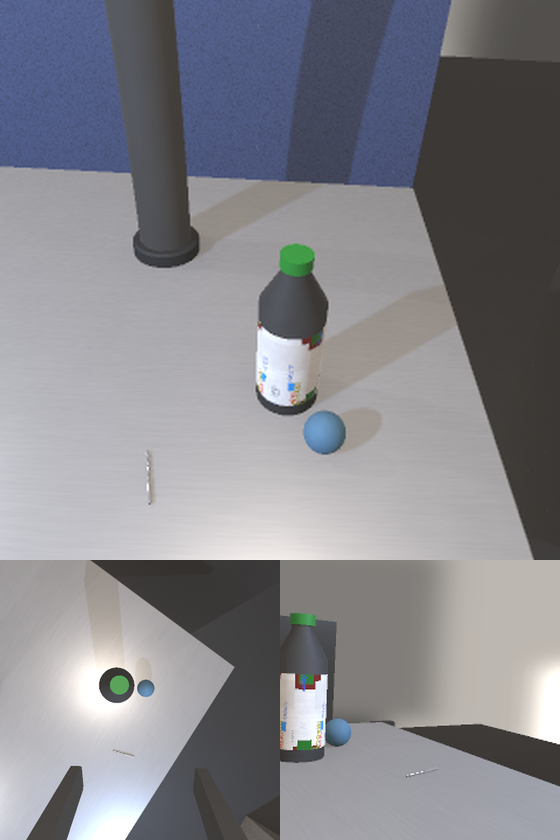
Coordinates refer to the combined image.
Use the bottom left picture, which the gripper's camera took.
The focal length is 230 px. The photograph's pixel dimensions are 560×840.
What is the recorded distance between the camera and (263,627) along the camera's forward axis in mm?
1609

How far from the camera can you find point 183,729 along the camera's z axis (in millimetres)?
572

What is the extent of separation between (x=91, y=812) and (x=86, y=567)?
564mm

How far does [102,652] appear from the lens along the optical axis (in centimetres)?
52.8

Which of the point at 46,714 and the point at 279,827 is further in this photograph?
the point at 279,827

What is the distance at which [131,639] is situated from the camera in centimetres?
53.8

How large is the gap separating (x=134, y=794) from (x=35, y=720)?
29.3 centimetres

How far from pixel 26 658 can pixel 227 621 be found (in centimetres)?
141.2

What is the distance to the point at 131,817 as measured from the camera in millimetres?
560

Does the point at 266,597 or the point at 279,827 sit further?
the point at 279,827

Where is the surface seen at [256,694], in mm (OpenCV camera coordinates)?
(807, -34, 1628)

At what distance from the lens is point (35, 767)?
1.686ft

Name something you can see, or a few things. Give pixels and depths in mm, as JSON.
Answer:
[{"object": "bottle", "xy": [116, 685], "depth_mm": 361}, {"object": "ball", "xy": [145, 688], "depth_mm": 510}]

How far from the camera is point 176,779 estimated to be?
61.33 inches

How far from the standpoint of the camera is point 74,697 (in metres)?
0.522

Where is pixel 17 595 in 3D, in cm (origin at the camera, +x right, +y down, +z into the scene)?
(-26.3, -22.4, 49.0)

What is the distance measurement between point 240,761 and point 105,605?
4.956 feet
